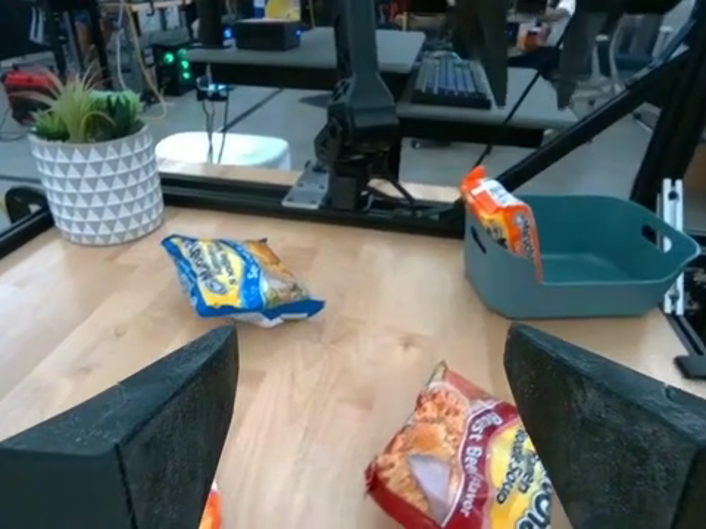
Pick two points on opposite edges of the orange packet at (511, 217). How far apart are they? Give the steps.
Physical size ≈ 4.1 cm
Endpoints: (493, 238), (524, 203)
Size in the image = √((524 - 493)² + (238 - 203)²) = 47 px
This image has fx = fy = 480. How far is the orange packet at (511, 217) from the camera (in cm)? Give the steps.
Distance = focal length · physical size / size in the image = 480 · 4.1 / 47 = 41.9 cm
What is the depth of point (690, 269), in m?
0.579
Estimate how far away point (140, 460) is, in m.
0.063
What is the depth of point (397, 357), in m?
0.419
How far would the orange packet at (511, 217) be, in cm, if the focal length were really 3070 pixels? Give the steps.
Distance = focal length · physical size / size in the image = 3070 · 4.1 / 47 = 267.8 cm
